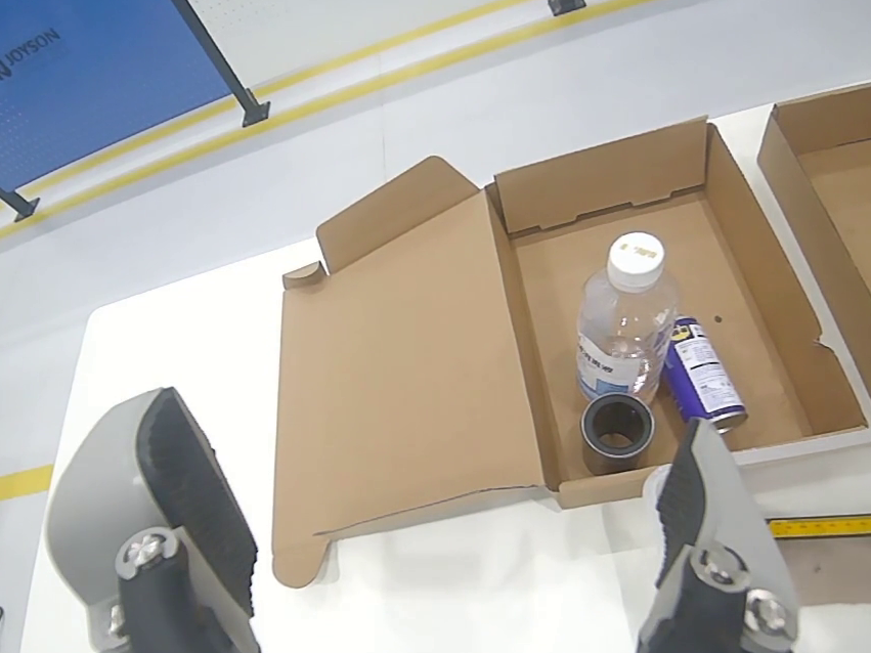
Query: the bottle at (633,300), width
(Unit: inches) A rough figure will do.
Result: 2 inches
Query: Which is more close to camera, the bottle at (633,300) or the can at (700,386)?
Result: the bottle
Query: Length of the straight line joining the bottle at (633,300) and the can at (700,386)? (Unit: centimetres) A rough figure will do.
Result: 13 centimetres
